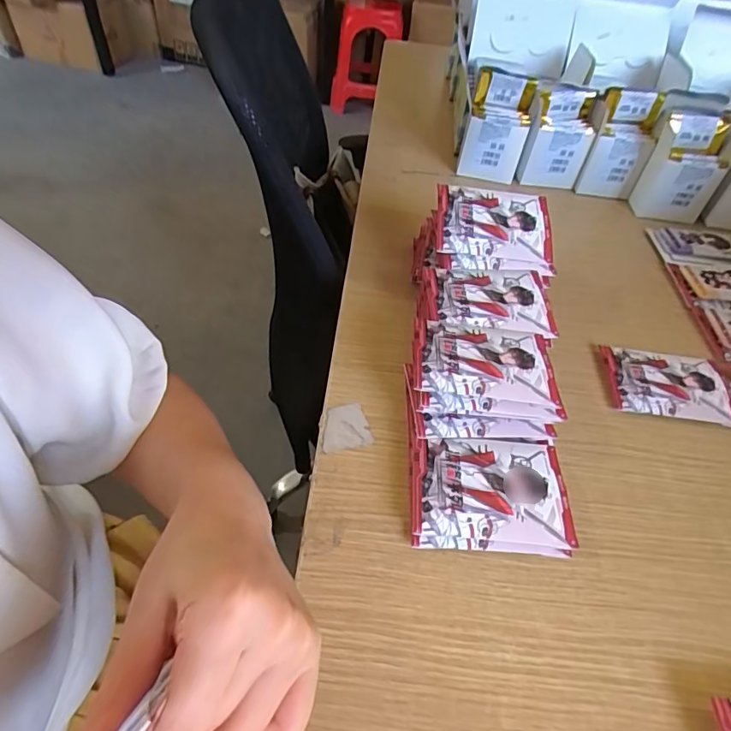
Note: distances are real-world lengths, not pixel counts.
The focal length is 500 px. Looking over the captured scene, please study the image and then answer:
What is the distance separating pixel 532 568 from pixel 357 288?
294 mm

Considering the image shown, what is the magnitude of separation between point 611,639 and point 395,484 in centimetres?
15.3

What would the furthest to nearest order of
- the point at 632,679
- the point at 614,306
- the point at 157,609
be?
the point at 614,306 > the point at 632,679 > the point at 157,609

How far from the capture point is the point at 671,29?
28.40 inches

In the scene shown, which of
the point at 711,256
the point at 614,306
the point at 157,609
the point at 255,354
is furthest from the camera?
the point at 255,354

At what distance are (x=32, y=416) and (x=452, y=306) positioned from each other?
293 mm

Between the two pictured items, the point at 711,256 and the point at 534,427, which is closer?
the point at 534,427

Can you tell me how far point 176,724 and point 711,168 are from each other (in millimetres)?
726

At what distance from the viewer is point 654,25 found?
28.29 inches

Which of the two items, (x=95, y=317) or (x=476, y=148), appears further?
(x=476, y=148)

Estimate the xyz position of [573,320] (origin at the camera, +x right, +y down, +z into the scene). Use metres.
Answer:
(0.201, -0.044, 0.480)

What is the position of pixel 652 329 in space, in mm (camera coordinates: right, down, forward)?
(277, -35, 477)

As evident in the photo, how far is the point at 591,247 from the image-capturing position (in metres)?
0.586

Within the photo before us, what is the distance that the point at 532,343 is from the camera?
0.375 meters

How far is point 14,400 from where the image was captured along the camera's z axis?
0.258 meters

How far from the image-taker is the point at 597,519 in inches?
13.27

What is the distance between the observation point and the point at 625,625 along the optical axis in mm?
291

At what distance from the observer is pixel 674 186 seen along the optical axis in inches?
23.78

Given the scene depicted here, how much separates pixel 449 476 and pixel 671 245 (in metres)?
0.446

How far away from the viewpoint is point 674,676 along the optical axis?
276 millimetres

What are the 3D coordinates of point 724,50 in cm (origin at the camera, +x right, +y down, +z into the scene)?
(51.8, -45.4, 71.4)

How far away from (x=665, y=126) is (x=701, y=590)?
1.812ft

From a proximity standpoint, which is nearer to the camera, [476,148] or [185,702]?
[185,702]
